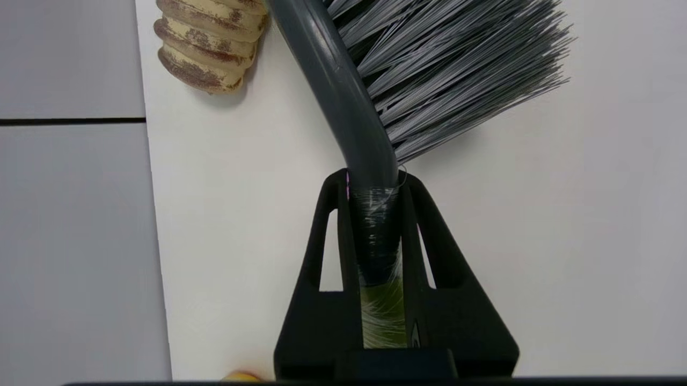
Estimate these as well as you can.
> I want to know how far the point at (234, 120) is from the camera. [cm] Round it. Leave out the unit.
25
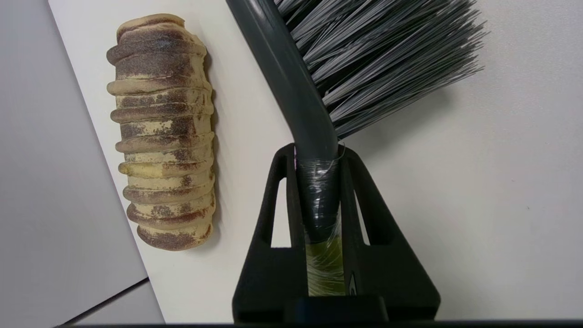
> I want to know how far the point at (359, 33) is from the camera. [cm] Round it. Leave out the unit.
10
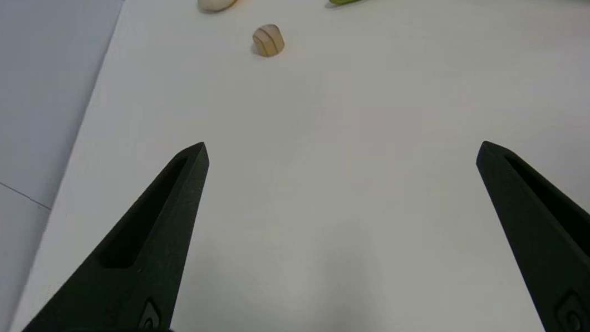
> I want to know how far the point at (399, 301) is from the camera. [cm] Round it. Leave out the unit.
23
